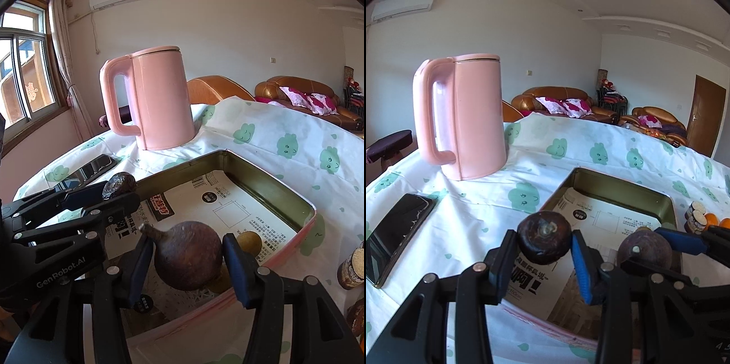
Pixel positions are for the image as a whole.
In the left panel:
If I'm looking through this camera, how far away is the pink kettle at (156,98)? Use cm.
Somewhere near 30.0 cm.

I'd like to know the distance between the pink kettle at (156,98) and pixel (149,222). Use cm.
It's about 23.2 cm.

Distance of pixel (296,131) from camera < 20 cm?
No.

